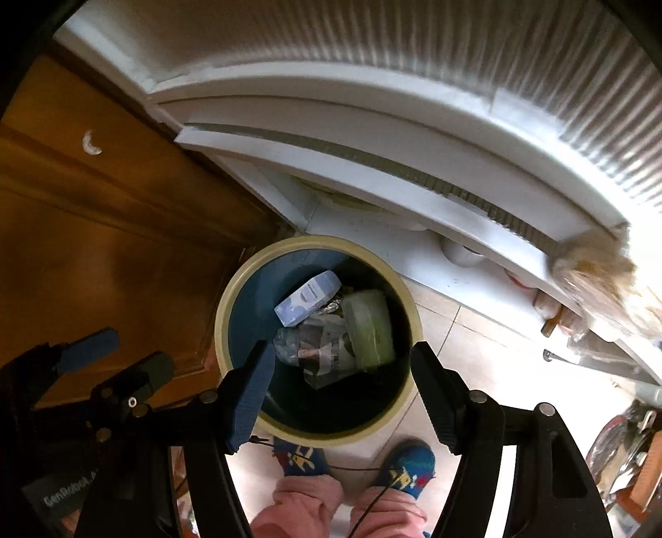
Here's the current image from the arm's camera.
Does this frame include the box?
=> yes
